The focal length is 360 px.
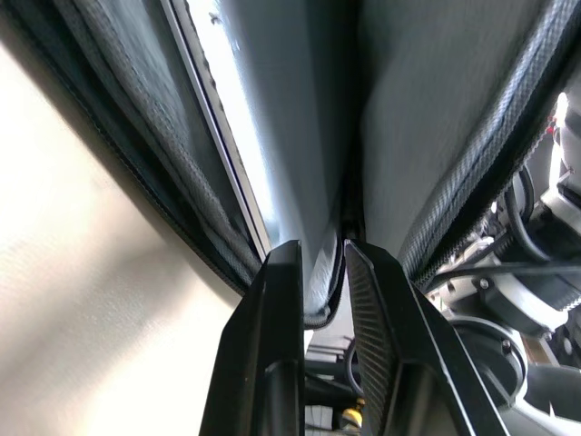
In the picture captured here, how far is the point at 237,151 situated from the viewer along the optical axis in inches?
3.20

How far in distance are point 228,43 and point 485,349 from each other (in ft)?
0.740

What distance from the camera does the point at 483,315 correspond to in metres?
0.223

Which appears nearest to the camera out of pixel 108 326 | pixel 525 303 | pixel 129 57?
pixel 129 57

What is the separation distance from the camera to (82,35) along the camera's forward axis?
6.0cm

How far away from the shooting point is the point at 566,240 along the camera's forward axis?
0.666ft

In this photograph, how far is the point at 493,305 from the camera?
0.707 ft

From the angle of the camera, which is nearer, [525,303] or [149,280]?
[149,280]

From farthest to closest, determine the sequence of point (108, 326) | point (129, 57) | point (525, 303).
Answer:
point (525, 303) > point (108, 326) > point (129, 57)

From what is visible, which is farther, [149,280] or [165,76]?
[149,280]

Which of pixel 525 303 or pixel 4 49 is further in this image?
pixel 525 303

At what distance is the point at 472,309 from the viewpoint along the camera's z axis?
22.6 centimetres

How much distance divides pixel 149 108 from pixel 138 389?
0.076 m

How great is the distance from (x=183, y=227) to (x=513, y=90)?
0.251 feet

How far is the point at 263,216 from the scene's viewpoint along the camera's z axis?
0.095 meters

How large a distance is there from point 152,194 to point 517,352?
233 mm

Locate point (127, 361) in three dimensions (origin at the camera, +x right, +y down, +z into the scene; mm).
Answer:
(-43, 38, 93)

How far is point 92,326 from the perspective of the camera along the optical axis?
8.3 cm

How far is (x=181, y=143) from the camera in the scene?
0.241 feet

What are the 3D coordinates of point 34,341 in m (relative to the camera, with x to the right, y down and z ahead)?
(-0.053, 0.026, 0.072)

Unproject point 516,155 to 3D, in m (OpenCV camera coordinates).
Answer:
(0.049, -0.013, 0.076)

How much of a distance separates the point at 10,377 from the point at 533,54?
0.387ft
